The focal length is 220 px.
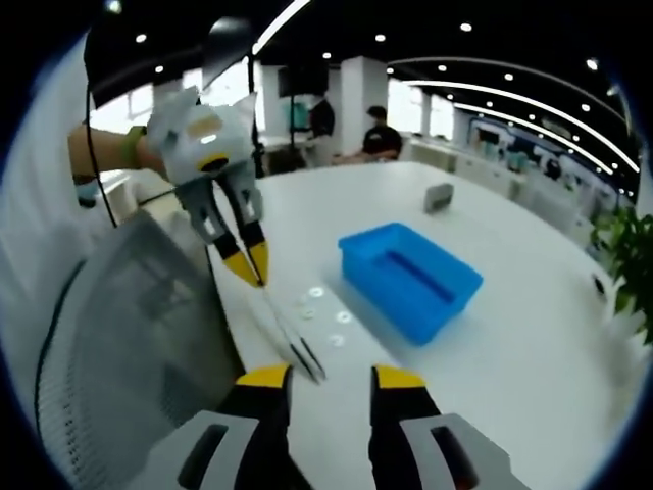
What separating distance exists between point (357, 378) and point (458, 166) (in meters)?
2.791

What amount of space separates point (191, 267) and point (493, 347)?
418mm

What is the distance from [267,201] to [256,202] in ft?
1.240

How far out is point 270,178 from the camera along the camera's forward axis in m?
0.747

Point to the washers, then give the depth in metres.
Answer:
[344,317], 0.248 metres

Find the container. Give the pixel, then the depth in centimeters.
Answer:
[408,279], 30.2 centimeters

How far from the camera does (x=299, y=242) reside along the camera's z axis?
38.1cm

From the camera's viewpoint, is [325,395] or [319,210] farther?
[319,210]

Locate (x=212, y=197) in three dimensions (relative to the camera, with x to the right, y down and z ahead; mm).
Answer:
(-113, -61, 181)

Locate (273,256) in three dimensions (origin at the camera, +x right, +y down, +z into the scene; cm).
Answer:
(-9.0, -0.5, 34.5)

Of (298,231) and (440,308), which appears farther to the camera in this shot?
(298,231)

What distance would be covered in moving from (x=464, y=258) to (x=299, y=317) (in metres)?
0.314

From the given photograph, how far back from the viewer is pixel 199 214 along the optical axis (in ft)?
0.570

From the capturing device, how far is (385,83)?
117.28 inches

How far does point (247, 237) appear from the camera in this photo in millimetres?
198

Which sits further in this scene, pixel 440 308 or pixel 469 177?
pixel 469 177

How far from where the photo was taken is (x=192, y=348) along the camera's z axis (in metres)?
0.197

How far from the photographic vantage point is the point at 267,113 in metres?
3.339

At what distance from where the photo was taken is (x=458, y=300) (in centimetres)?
19.5

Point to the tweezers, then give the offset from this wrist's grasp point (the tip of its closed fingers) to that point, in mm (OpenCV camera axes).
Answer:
[287,331], offset (-51, 18, 106)
